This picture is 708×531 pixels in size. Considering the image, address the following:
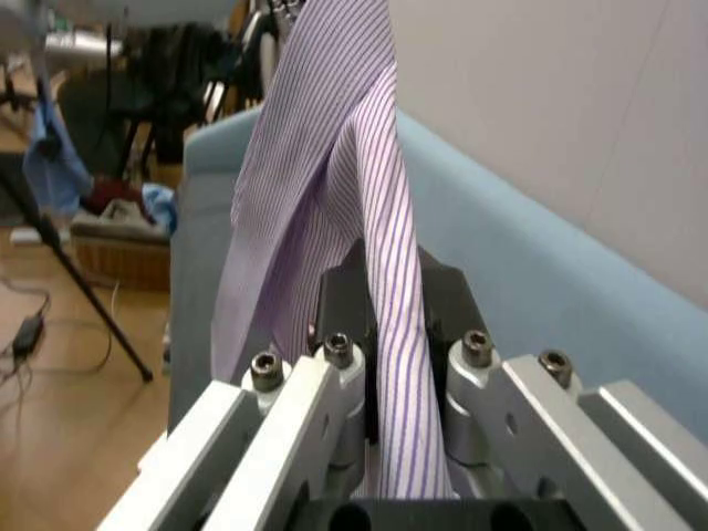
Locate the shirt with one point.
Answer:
(332,143)

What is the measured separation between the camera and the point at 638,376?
1.728 ft
